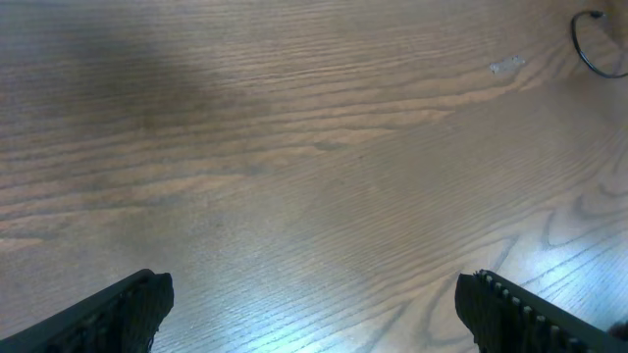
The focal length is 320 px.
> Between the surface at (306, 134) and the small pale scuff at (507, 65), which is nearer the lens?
Between the surface at (306, 134) and the small pale scuff at (507, 65), the nearer to the camera turns out to be the surface at (306, 134).
